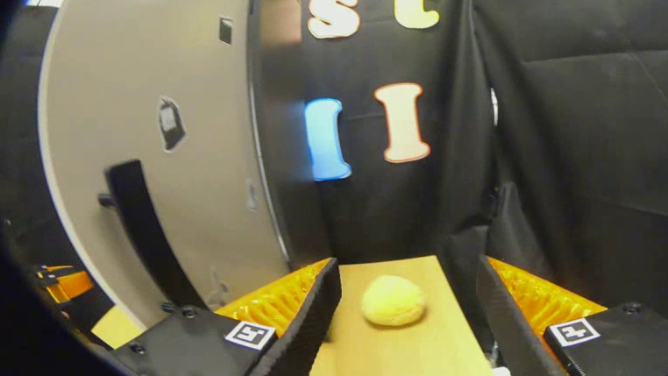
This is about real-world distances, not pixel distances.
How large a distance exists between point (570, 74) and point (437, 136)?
20.90 inches

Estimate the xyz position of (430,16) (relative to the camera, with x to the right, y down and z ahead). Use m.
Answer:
(0.319, -0.704, 0.787)

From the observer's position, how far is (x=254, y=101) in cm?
39.7

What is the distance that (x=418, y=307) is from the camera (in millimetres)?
632

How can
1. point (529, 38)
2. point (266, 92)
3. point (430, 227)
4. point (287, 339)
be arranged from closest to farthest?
point (287, 339)
point (266, 92)
point (529, 38)
point (430, 227)

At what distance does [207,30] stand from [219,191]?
0.214 m

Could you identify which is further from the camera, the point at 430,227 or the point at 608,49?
the point at 430,227

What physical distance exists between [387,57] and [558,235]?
85.7 cm

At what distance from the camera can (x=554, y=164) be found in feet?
1.884

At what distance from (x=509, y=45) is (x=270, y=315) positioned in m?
0.928

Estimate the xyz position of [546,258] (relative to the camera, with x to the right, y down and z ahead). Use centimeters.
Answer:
(63.9, 29.2, 67.3)

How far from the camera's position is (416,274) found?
0.857 m

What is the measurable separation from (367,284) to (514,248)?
1.680ft

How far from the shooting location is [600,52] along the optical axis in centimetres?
32.6

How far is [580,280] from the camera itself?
1.673ft

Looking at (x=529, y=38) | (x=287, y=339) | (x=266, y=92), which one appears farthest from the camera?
(x=529, y=38)

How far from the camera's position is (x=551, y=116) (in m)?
0.542

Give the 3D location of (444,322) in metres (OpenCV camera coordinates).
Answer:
(0.252, 0.409, 0.607)

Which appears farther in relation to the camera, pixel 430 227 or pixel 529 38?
pixel 430 227

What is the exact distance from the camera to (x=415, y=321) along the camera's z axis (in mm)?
637

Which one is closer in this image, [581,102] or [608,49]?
[608,49]

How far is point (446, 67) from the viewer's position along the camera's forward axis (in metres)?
0.847

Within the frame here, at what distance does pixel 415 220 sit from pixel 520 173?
0.436m
